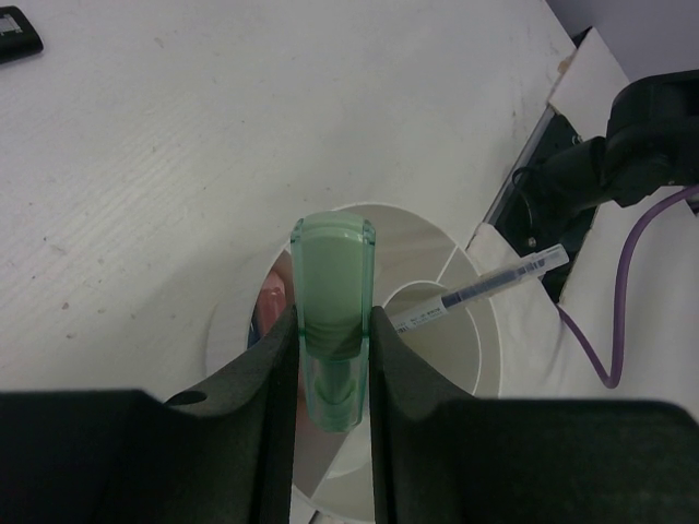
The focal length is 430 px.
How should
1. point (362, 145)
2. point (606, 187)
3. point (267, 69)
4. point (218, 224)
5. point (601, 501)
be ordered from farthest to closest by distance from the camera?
1. point (606, 187)
2. point (362, 145)
3. point (267, 69)
4. point (218, 224)
5. point (601, 501)

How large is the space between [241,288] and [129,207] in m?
0.098

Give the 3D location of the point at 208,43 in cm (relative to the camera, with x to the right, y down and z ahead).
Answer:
(-10.0, -15.0, 28.5)

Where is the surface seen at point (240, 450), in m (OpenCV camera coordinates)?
(-0.018, 0.029, 0.067)

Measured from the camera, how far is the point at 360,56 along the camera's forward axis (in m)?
0.355

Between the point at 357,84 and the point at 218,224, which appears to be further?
the point at 357,84

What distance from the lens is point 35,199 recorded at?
8.57 inches

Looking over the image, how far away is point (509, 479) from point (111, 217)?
25.3cm

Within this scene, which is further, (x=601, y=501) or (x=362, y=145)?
(x=362, y=145)

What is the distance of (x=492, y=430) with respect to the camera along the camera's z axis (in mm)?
38

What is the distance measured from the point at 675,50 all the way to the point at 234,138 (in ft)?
1.959

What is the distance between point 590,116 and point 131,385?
57.4cm

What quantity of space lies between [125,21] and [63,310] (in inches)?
7.03

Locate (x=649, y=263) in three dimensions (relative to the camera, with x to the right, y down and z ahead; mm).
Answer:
(378, -2, 543)

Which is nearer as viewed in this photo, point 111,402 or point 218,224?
point 111,402

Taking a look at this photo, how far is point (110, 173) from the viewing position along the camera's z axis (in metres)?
0.239

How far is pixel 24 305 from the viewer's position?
20.8cm

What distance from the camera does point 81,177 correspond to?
0.757 feet

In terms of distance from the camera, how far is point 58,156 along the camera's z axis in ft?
0.743

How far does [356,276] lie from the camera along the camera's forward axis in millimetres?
131

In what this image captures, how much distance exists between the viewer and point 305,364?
146mm

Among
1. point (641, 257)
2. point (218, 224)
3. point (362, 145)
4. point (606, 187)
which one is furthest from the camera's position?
point (641, 257)

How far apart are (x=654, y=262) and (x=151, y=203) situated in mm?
595
